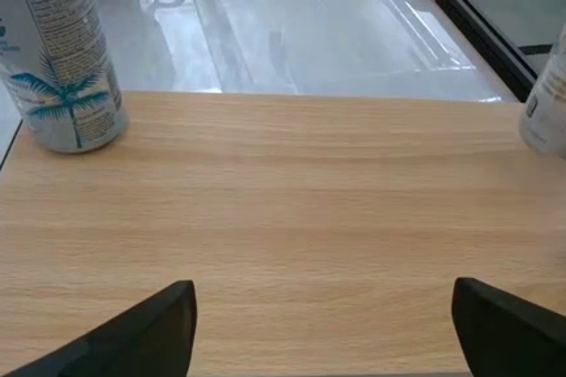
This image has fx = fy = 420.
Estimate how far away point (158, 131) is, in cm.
27.3
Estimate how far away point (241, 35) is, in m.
0.417
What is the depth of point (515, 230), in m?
0.253
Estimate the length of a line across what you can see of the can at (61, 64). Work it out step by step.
Real size ≈ 5.2 cm
Endpoints: (4, 81), (105, 53)
Size in the image = √((105 - 4)² + (81 - 53)²) = 105 px
